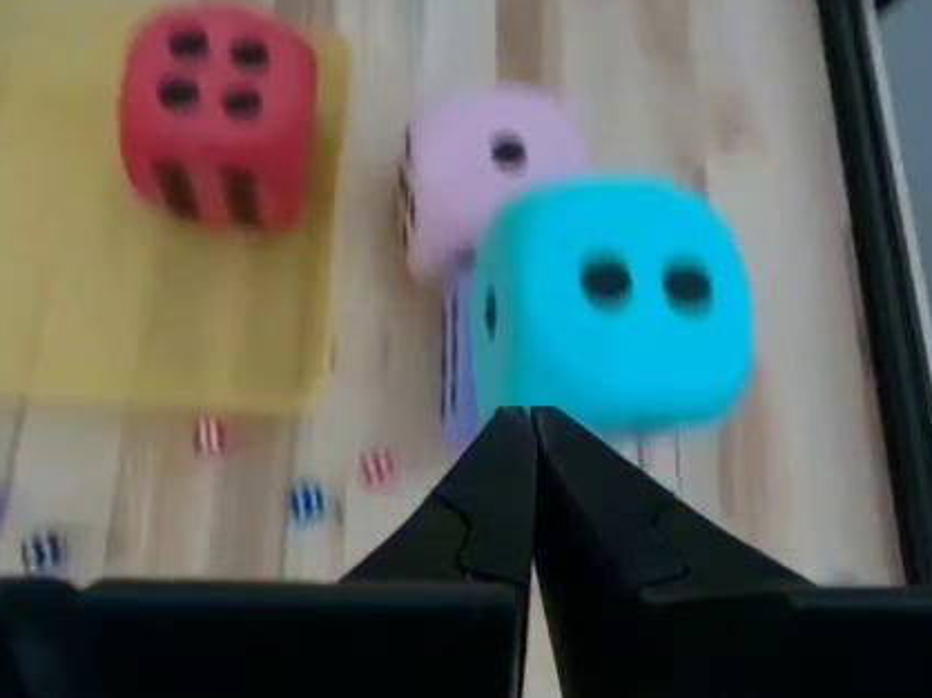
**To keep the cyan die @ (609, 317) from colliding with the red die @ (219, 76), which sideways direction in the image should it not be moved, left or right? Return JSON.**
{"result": "left"}

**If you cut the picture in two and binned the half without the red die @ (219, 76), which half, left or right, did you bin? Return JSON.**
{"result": "right"}

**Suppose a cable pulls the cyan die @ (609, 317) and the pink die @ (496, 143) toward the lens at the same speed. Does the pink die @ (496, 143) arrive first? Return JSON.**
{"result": "no"}

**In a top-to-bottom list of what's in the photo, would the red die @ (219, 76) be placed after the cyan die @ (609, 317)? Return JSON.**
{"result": "no"}

